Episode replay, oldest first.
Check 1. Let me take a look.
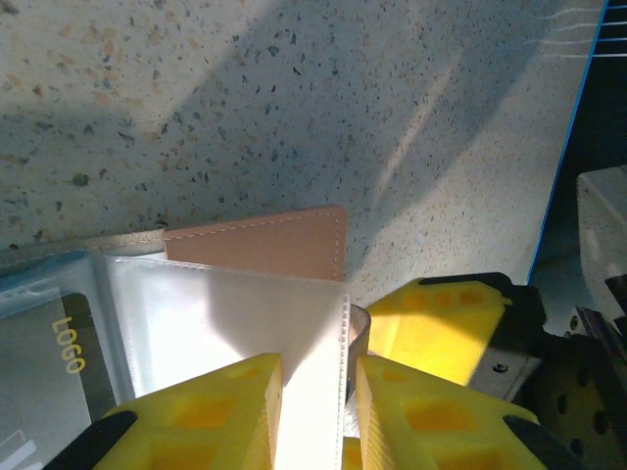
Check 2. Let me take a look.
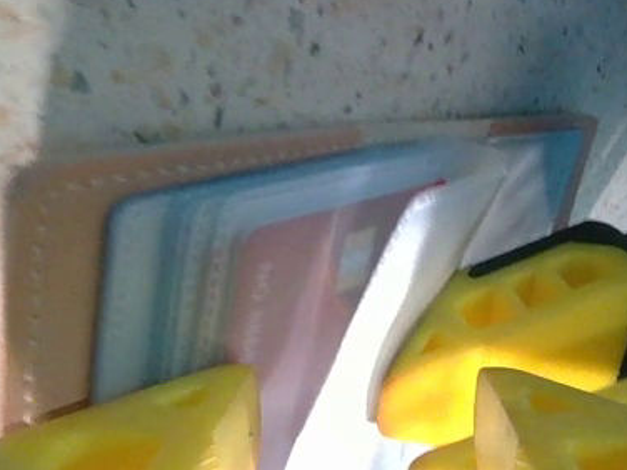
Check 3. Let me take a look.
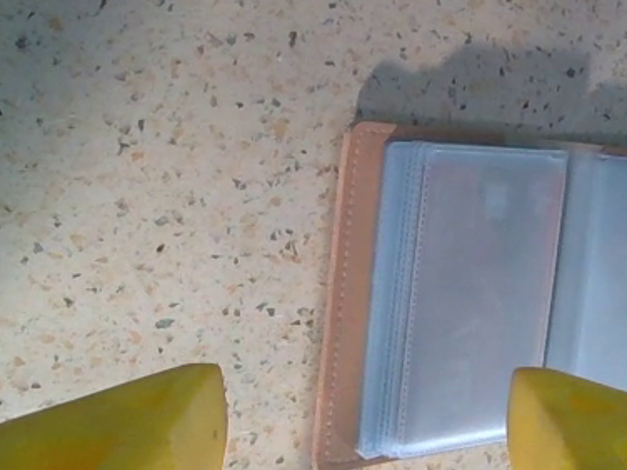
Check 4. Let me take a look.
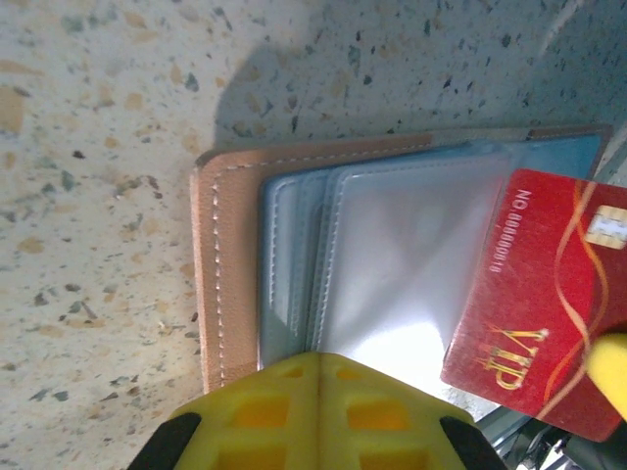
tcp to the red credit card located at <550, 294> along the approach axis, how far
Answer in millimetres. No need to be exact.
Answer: 22
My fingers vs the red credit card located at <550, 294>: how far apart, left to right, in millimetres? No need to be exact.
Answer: 66 to the right
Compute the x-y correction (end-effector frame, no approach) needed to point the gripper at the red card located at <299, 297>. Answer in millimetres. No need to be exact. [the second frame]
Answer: 11 to the left, then 4 up
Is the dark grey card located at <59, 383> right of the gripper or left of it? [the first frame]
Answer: left
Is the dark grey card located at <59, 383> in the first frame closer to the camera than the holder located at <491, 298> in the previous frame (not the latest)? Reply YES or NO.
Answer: YES.
